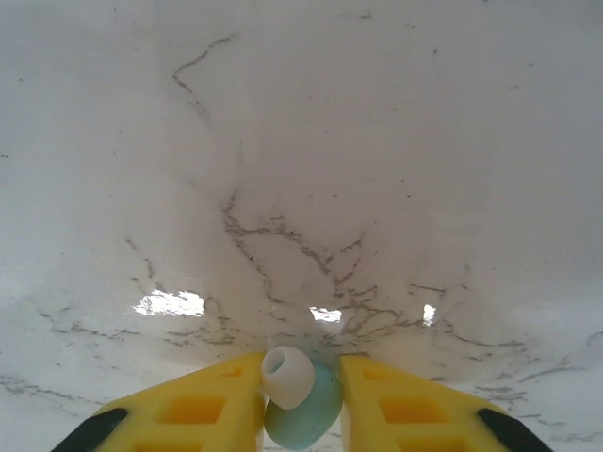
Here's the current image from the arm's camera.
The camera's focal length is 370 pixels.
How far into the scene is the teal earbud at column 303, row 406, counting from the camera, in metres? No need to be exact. Approx. 0.08 m.
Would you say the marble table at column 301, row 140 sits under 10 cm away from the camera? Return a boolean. True
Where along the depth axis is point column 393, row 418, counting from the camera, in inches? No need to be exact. Approx. 3 in.
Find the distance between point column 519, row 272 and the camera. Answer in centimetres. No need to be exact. Approx. 8 cm.
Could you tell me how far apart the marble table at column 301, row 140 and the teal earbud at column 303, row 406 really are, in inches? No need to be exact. Approx. 2 in.
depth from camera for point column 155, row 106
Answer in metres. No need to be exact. Approx. 0.07 m.
